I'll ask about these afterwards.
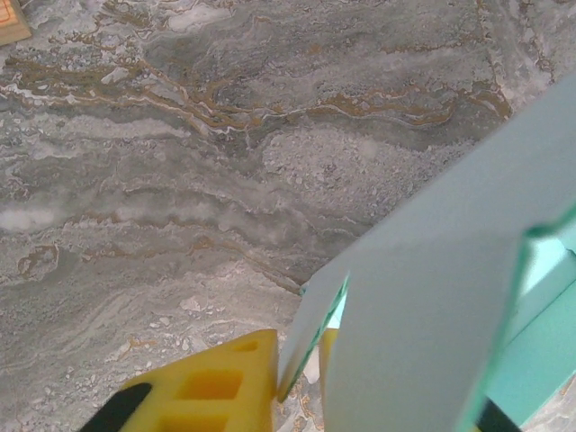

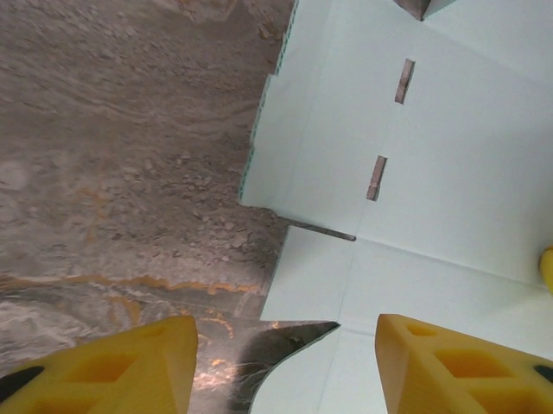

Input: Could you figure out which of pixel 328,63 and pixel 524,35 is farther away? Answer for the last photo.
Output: pixel 524,35
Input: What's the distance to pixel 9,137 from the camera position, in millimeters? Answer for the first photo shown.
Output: 198 millimeters
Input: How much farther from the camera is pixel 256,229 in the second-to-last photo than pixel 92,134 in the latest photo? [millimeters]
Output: 83 millimeters
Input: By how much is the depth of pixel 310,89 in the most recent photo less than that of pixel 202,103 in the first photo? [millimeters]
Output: 72 millimeters
